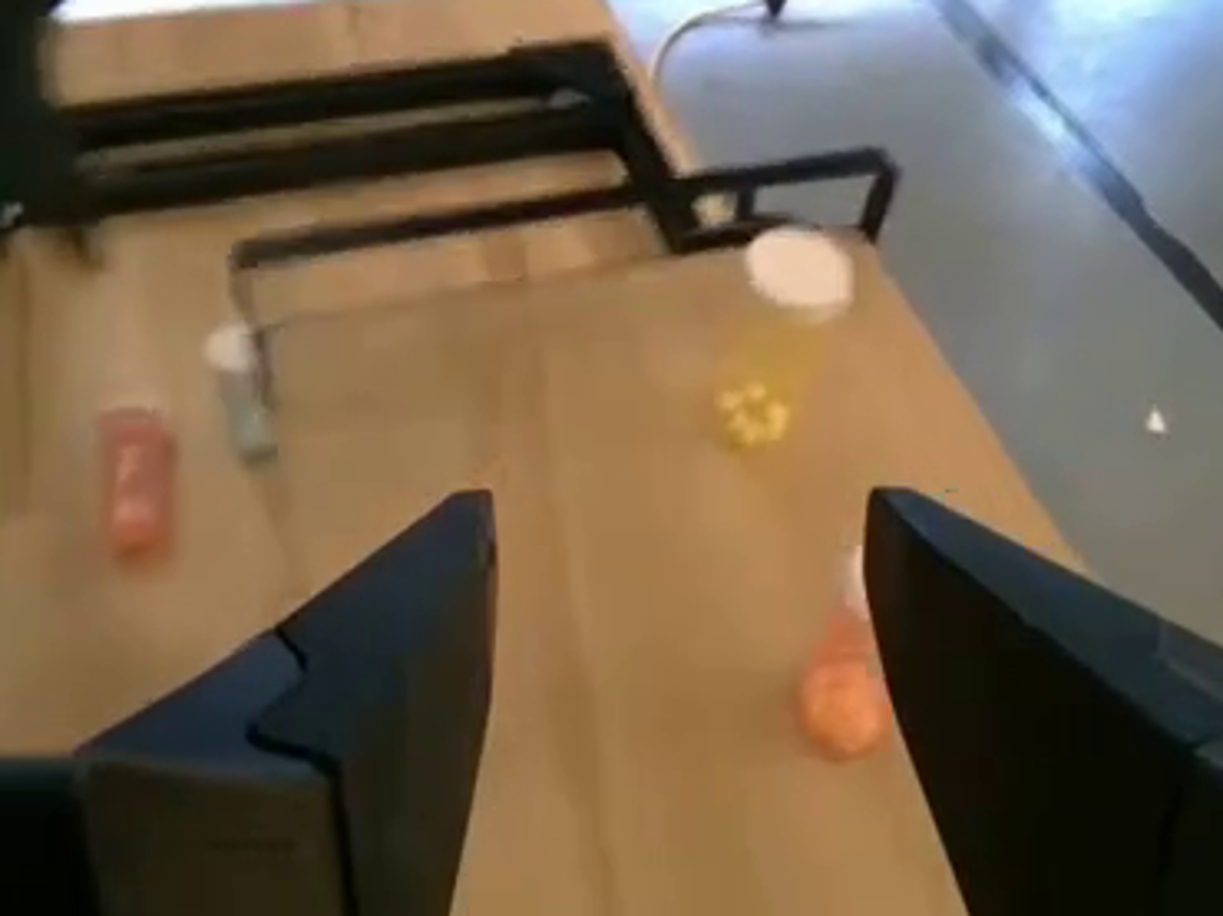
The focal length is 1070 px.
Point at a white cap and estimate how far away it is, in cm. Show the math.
Position in the image: (798, 266)
Edge pixels: (751, 274), (851, 274)
Apparent size = 851 - 751 = 100 px
Real size ≈ 2.5 cm
Depth = focal length · real size / apparent size = 1070 · 2.5 / 100 = 26.8 cm
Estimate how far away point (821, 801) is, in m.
0.236
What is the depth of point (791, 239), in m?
0.263
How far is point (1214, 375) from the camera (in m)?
1.743
